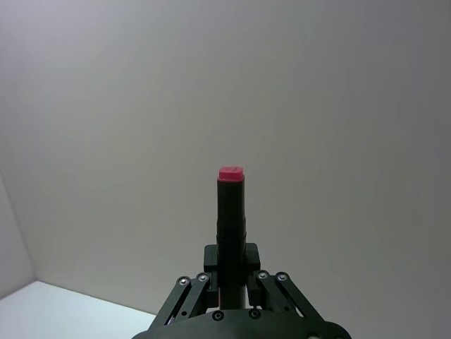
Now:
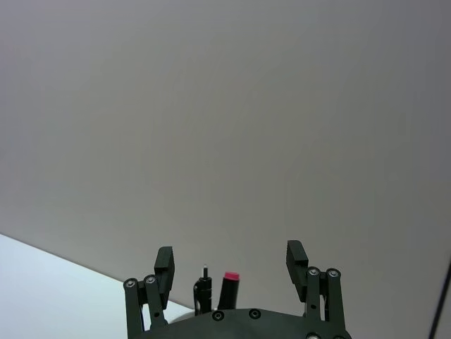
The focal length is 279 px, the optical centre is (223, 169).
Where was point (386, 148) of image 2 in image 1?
[376, 177]
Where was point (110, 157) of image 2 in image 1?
[159, 220]
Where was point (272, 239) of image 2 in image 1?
[304, 268]
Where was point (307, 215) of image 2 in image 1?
[328, 243]
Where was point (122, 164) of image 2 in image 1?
[169, 224]
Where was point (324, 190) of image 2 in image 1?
[336, 220]
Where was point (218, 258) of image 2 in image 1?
hidden
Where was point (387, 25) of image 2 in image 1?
[346, 83]
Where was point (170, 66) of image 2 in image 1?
[190, 142]
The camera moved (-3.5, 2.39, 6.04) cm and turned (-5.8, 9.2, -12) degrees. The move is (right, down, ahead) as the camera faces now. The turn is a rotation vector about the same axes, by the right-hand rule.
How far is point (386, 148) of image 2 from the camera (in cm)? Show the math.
Same point in image 1: (376, 177)
Lens distortion: small
Without the rotation = (376, 177) rotated by (5.8, -9.2, 12) degrees = (320, 174)
Parallax in x = 320 - 386 = -66 px
Pixels from centre = 320 - 223 = 97 px
Depth = (focal length * move right - pixels from centre * move ahead) / parallax = (279 * (-3.5) - 97 * 6.04) / (-66) = (-976.5 - 585.88) / (-66) = -1562.38 / (-66) = 23.7 cm
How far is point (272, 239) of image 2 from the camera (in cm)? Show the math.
Same point in image 1: (304, 268)
Lens distortion: small
Without the rotation = (304, 268) rotated by (5.8, -9.2, 12) degrees = (238, 244)
Parallax in x = 238 - 272 = -34 px
Pixels from centre = 238 - 223 = 15 px
Depth = (focal length * move right - pixels from centre * move ahead) / parallax = (279 * (-3.5) - 15 * 6.04) / (-34) = (-976.5 - 90.6) / (-34) = -1067.1 / (-34) = 31.4 cm
